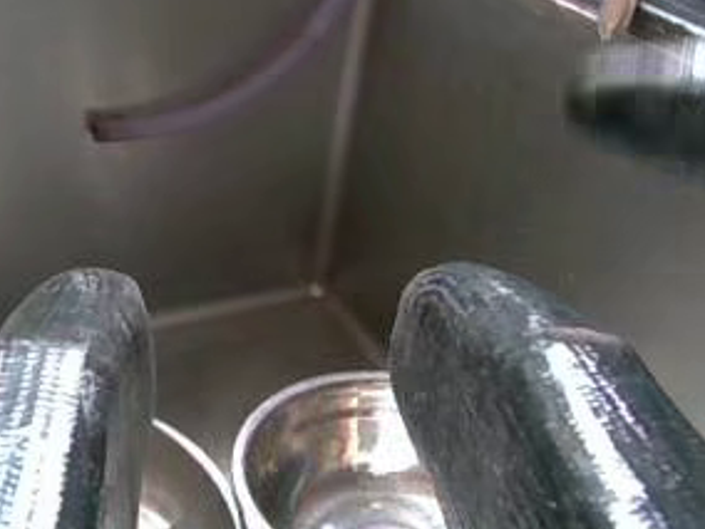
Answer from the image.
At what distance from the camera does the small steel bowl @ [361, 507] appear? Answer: 19 inches
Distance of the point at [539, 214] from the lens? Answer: 17 inches
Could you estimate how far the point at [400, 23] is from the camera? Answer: 19 inches
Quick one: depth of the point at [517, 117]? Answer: 17 inches
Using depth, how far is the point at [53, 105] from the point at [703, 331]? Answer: 11 inches
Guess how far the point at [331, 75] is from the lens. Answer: 21 inches
